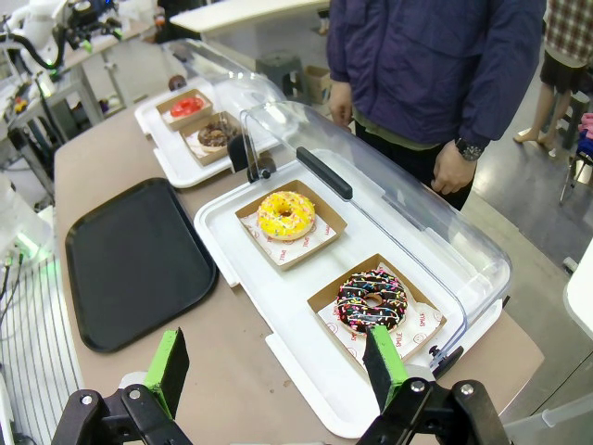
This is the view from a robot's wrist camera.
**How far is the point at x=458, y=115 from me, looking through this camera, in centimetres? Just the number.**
59.3

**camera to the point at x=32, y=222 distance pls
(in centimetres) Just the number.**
79.2

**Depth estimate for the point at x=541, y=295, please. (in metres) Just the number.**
1.272

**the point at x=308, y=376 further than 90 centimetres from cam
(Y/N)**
N

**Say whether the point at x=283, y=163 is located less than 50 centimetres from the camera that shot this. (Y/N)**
N

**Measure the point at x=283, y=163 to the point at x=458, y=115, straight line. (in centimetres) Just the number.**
36.9

